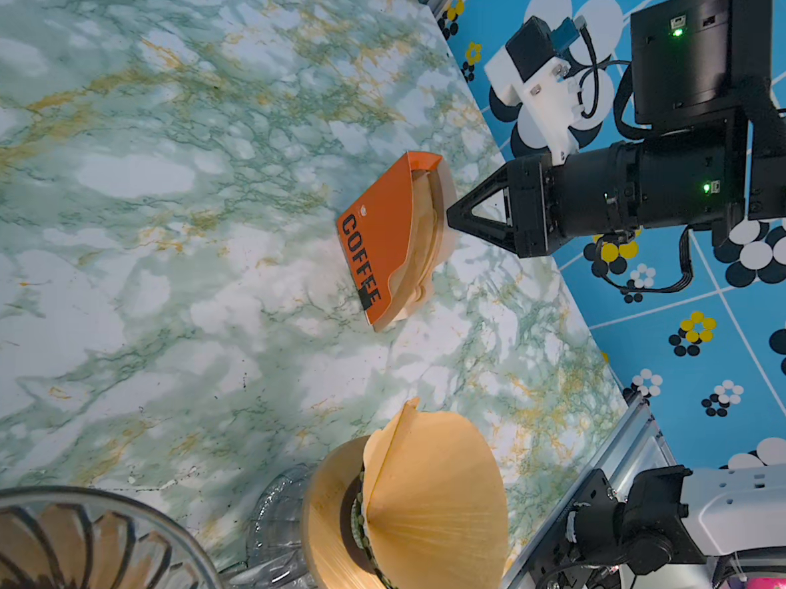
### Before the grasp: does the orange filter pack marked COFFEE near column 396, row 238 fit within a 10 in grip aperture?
yes

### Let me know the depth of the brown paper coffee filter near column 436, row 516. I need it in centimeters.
25.8 cm

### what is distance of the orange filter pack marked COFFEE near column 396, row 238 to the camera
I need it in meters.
0.407 m

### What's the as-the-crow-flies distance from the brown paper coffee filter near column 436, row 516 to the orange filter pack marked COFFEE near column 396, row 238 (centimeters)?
24.2 cm

